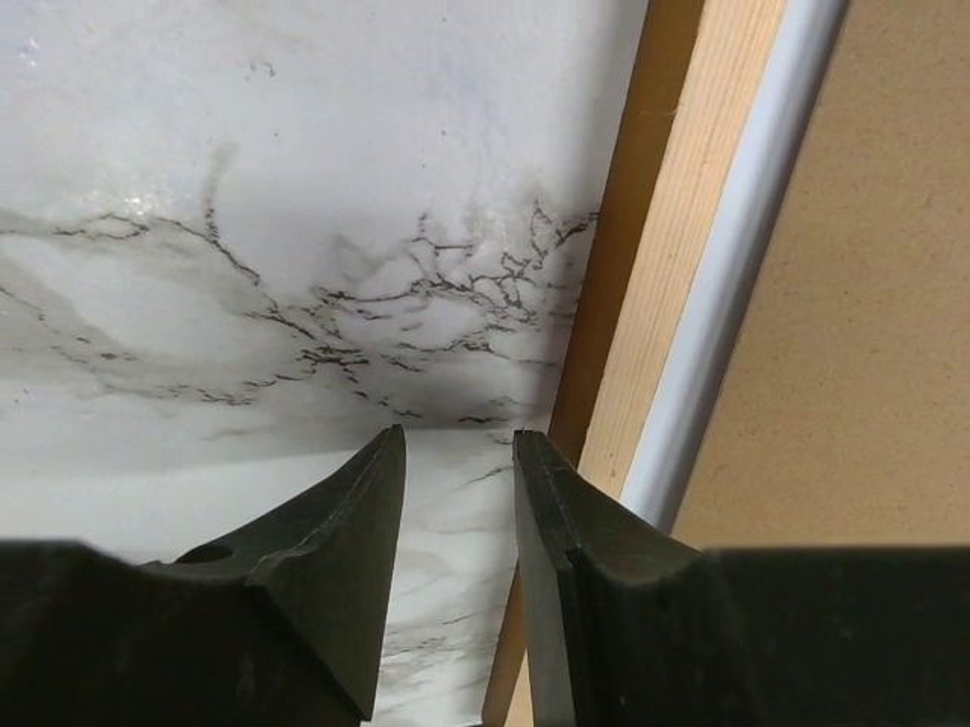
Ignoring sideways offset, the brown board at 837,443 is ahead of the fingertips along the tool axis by 2.1 cm.
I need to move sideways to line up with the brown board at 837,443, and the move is 11.7 cm right.
